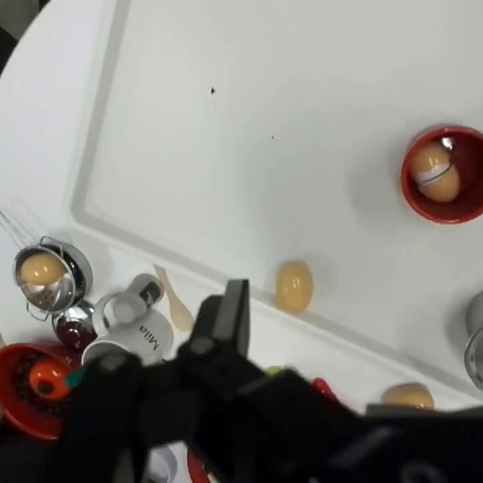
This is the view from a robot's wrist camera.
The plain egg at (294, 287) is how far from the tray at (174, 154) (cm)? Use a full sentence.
The real-world distance between the tray at (174, 154) and the plain egg at (294, 287) is approximately 21.5 cm.

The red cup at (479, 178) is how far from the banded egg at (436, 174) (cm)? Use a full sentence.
The real-world distance between the banded egg at (436, 174) and the red cup at (479, 178) is approximately 4.2 cm.

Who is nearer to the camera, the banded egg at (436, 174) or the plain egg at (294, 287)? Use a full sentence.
Looking at the banded egg at (436, 174) and the plain egg at (294, 287), what sits nearer the lens is the banded egg.

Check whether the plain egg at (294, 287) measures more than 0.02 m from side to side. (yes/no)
Yes

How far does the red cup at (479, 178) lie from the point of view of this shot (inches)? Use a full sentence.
The distance from the camera to the red cup at (479, 178) is 18.9 in.

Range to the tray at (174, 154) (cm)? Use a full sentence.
From where the picture was taken, the tray at (174, 154) is about 59.2 cm away.

